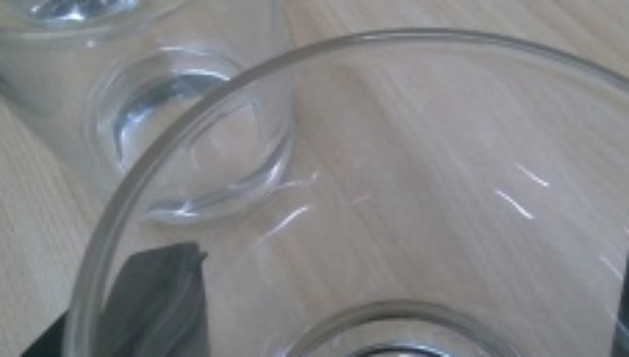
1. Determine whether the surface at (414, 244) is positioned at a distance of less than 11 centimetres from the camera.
no
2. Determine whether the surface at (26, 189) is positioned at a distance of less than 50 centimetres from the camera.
yes
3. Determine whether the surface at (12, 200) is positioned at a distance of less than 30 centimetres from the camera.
yes
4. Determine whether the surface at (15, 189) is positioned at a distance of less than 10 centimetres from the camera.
no
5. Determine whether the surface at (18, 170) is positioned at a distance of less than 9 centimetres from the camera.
no
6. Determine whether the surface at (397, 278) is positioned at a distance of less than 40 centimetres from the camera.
yes
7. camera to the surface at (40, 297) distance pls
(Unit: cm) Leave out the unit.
17.4
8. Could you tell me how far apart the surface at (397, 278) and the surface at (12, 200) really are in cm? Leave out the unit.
12.0
